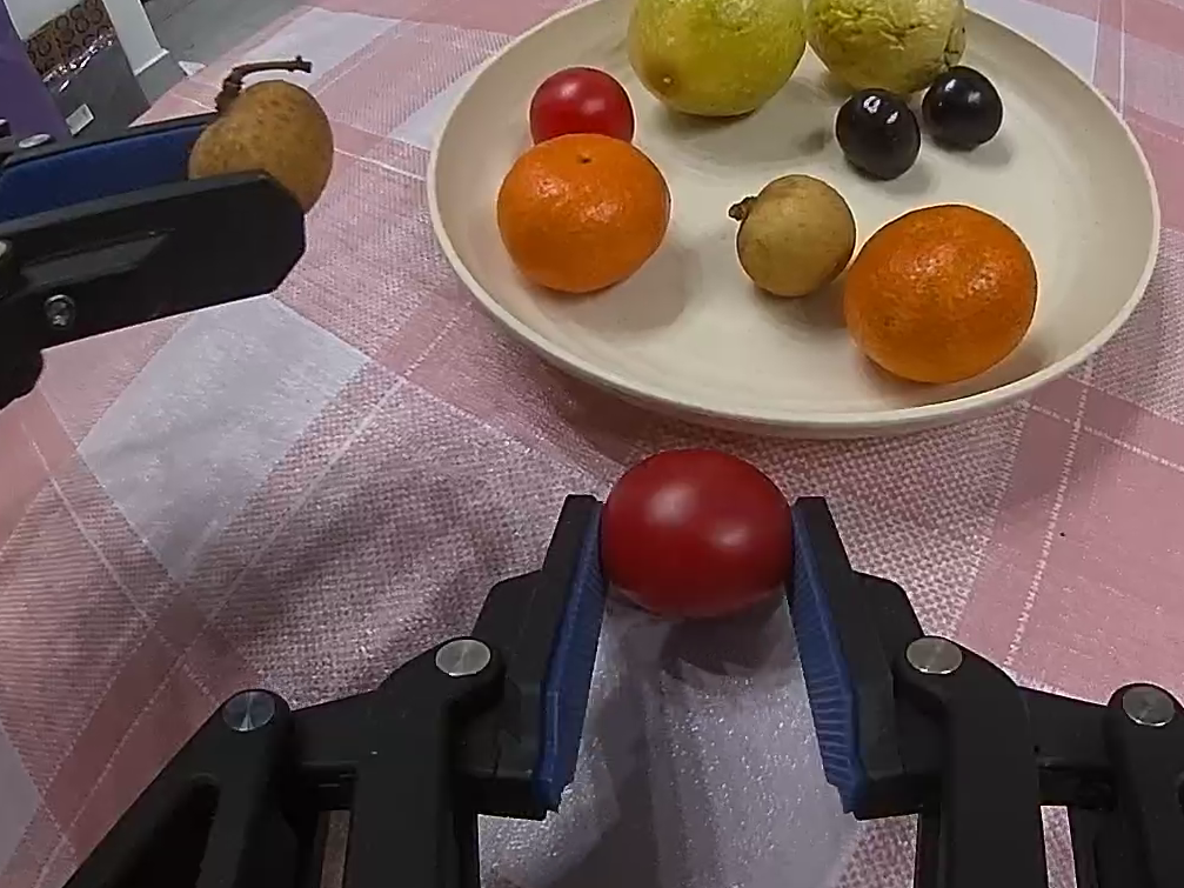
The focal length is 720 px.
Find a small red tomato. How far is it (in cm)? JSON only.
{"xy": [695, 527], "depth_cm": 10.7}
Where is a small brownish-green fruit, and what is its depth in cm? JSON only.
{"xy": [793, 229], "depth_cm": 15.3}
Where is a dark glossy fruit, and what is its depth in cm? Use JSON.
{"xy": [878, 134], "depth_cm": 18.6}
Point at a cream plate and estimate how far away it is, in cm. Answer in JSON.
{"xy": [689, 341], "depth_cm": 16.5}
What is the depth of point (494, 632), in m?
0.087
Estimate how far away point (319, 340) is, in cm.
17.6
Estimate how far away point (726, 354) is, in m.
0.162
